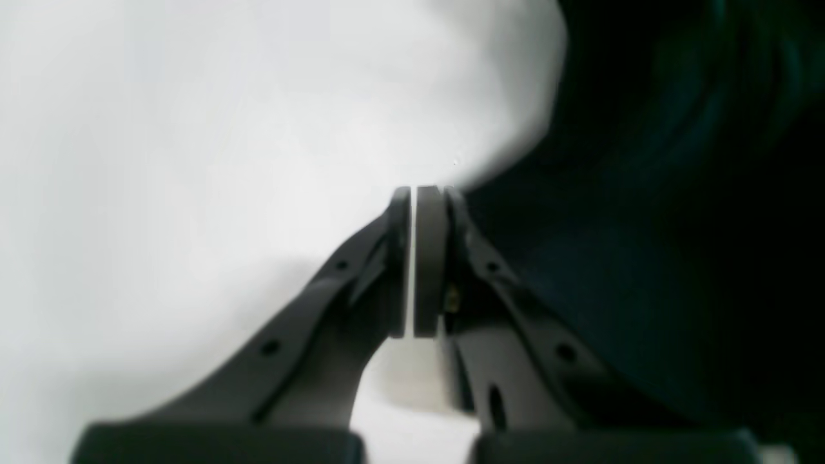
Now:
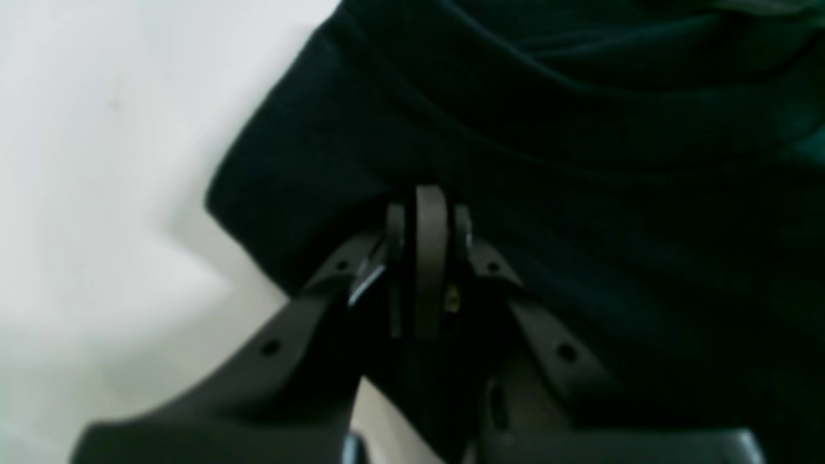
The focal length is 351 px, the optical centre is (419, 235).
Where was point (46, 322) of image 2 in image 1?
[188, 230]
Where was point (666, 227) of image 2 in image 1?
[626, 141]
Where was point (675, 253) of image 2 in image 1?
[635, 161]
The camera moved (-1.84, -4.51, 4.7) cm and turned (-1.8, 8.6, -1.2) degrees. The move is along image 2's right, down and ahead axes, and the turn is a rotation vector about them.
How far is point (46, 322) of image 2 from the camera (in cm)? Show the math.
Same point in image 1: (188, 230)
Lens distortion: too large to triangulate
Estimated depth: about 13.1 cm
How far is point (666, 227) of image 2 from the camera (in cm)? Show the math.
Same point in image 1: (626, 141)
Lens distortion: small
With the camera's turn undone = (626, 141) rotated by (1.8, -8.6, 1.2) degrees = (564, 140)
Parallax in x = 564 - 666 = -102 px
Pixels from centre = 564 - 419 = 145 px
Depth = (focal length * move right - pixels from centre * move ahead) / parallax = (351 * (-1.84) - 145 * 4.7) / (-102) = (-645.84 - 681.5) / (-102) = -1327.34 / (-102) = 13.0 cm
